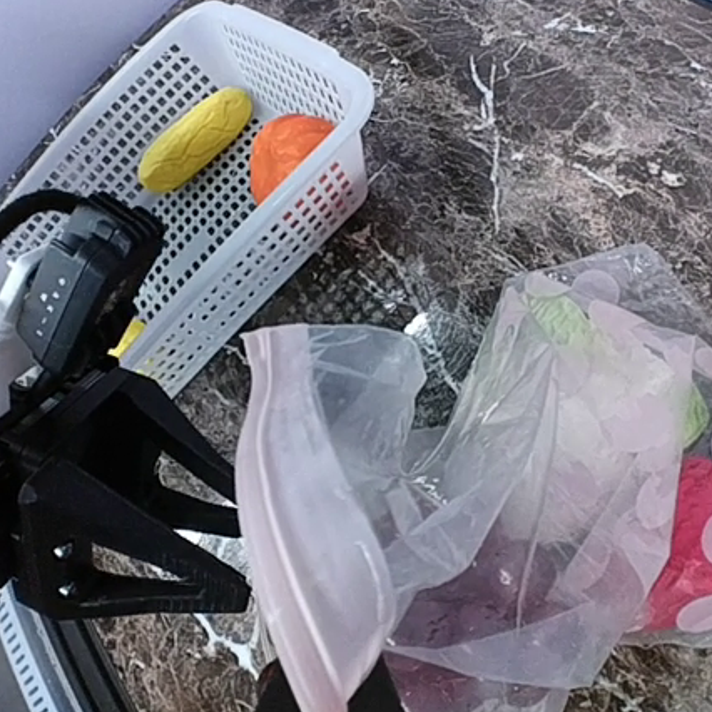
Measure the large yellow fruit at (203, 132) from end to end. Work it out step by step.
Physical size ≈ 11.9 cm
Endpoints: (142, 185), (247, 95)
Apparent size = √((247 - 142)² + (185 - 95)²) = 138 px
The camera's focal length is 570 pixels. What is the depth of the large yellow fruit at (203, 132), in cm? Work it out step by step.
Distance from the camera = focal length · physical size / apparent size = 570 · 11.9 / 138 = 49.2 cm
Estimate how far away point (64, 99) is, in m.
0.723
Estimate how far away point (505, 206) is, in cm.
36.7
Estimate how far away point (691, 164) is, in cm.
31.8
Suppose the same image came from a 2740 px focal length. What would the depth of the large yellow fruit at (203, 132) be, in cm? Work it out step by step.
Distance from the camera = focal length · physical size / apparent size = 2740 · 11.9 / 138 = 236.3 cm
